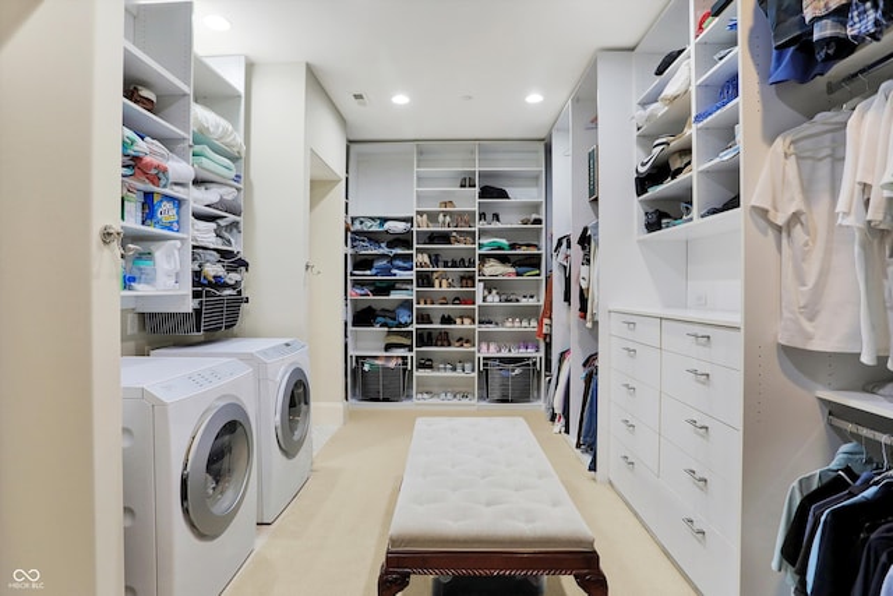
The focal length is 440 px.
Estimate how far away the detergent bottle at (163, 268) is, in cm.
198.1
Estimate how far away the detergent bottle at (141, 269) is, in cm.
190.2
